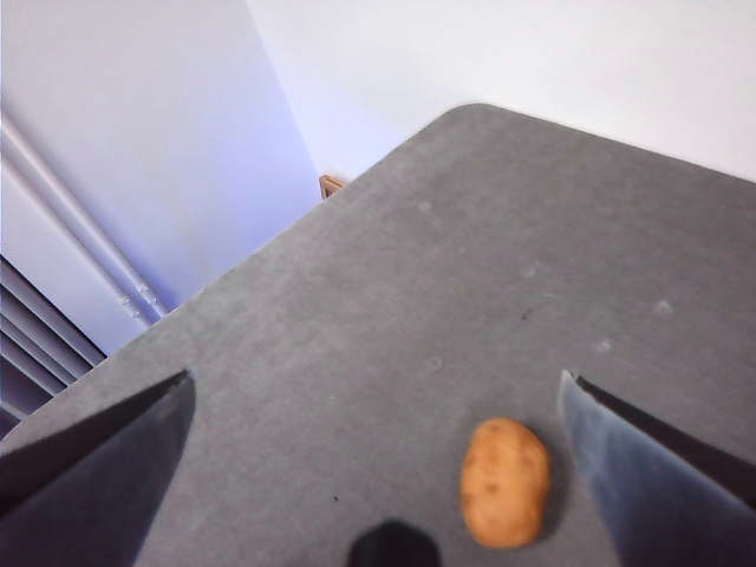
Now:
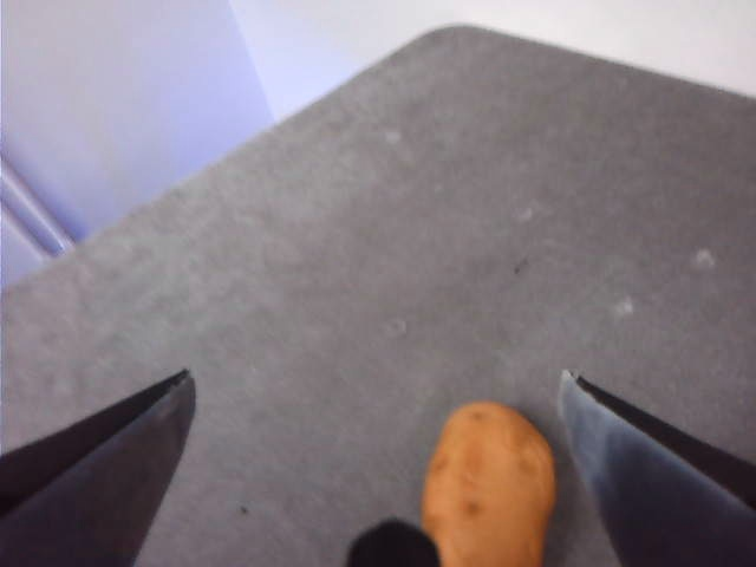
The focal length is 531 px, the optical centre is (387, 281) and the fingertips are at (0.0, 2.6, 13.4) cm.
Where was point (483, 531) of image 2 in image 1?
[499, 503]
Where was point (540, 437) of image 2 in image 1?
[538, 442]
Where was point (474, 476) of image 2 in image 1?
[493, 468]
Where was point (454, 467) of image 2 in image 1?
[479, 461]
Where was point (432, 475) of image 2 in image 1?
[466, 467]
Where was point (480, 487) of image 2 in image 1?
[497, 475]
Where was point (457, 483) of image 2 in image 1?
[482, 472]
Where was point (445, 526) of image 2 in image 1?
[475, 500]
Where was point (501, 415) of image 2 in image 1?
[510, 426]
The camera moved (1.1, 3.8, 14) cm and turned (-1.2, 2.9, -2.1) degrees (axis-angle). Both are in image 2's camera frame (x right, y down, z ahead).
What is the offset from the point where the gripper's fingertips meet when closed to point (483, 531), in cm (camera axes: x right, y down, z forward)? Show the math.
Same point in image 1: (499, 503)
Lens distortion: small
Without the rotation = (499, 503) rotated by (1.2, -2.9, 2.1) degrees = (463, 492)
Shift in y = 492 - 531 = -39 px
Pixels from centre = 492 - 281 = 211 px
Depth = (focal length * move down - pixels from centre * move ahead) / shift = (531 * 3.8 - 211 * 14) / (-39) = (2017.8 - 2954) / (-39) = -936.2 / (-39) = 24.0 cm
Right of the camera = (x - centre x) * depth / focal length = (483 - 387) * 24.0 / 531 = 4.3 cm
Down from the camera = (y - centre y) * depth / focal length = (531 - 281) * 24.0 / 531 = 11.3 cm
From the fingertips = (right, down, depth) - fingertips = (4.3, 11.3, 24.0) - (0.0, 2.6, 13.4) = (4.3, 8.7, 10.6) cm
Between the fingers? no
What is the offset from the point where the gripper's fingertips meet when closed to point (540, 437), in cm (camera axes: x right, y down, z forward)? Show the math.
Same point in image 1: (538, 442)
Lens distortion: small
Without the rotation = (538, 442) rotated by (1.2, -2.9, 2.1) degrees = (503, 433)
Shift in x = 503 - 540 = -37 px
Pixels from centre = 503 - 387 = 116 px
Depth = (focal length * move right - pixels from centre * move ahead) / shift = (531 * 1.1 - 116 * 14) / (-37) = (584.1 - 1624) / (-37) = -1039.9 / (-37) = 28.1 cm
Right of the camera = (x - centre x) * depth / focal length = (540 - 387) * 28.1 / 531 = 8.1 cm
Down from the camera = (y - centre y) * depth / focal length = (437 - 281) * 28.1 / 531 = 8.3 cm
From the fingertips = (right, down, depth) - fingertips = (8.1, 8.3, 28.1) - (0.0, 2.6, 13.4) = (8.1, 5.7, 14.7) cm
Between the fingers? no
